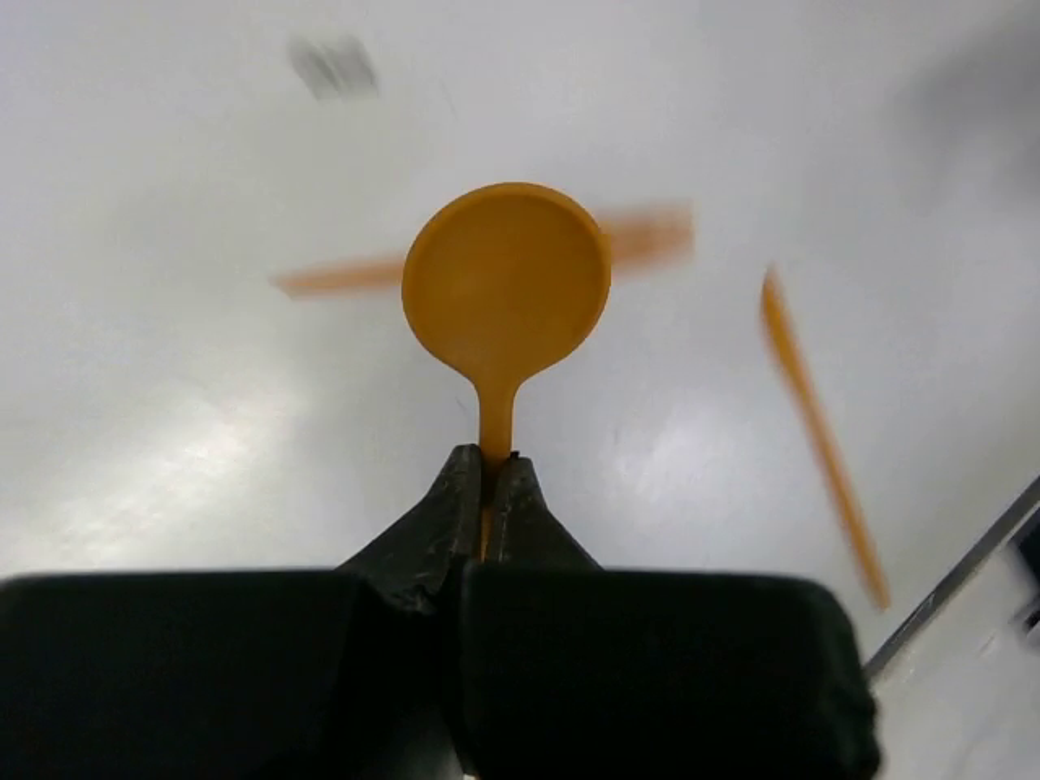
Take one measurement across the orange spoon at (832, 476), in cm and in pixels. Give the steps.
Physical size ≈ 19.3 cm
Opposite edges: (763, 284), (881, 608)
Size in pixels = √((881 − 763)² + (608 − 284)²) = 345 px
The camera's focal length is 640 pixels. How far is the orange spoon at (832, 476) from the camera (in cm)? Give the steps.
Distance from the camera = focal length × physical size / size in pixels = 640 × 19.3 / 345 = 35.8 cm
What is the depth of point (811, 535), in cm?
34.1
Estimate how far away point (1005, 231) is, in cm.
38.9
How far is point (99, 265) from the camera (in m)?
0.246
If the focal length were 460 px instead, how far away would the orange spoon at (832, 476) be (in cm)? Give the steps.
Distance from the camera = focal length × physical size / size in pixels = 460 × 19.3 / 345 = 25.7 cm
